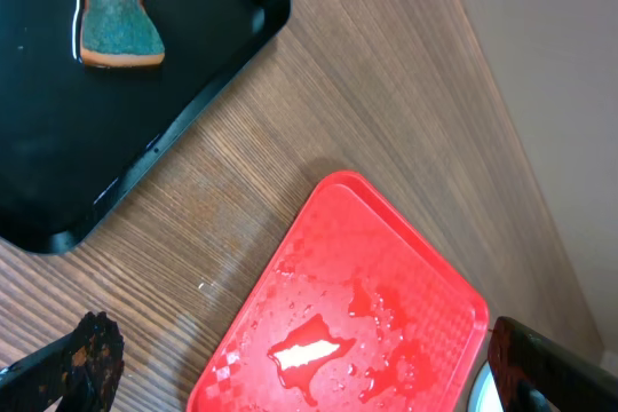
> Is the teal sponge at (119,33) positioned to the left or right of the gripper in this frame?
left
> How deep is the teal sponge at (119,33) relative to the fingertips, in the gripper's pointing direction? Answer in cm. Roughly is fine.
20 cm
